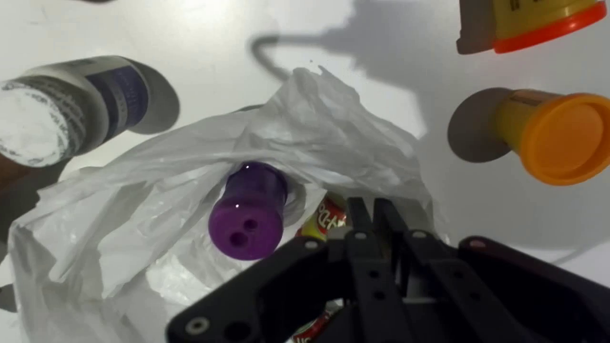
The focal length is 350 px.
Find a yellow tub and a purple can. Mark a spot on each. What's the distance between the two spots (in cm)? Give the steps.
Yellow tub: pixel (513, 124), depth ≈ 20.7 cm
Purple can: pixel (248, 212), depth ≈ 20.2 cm
Gap across the image ≈ 16.5 cm
Depth gap = 20.7 − 20.2 = 0.5 cm
Straight-line distance = √(gap across the image² + depth gap²) = √(16.5² + 0.5²) = 16.5 cm
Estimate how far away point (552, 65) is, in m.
0.224
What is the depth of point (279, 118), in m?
0.179
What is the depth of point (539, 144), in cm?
19.2
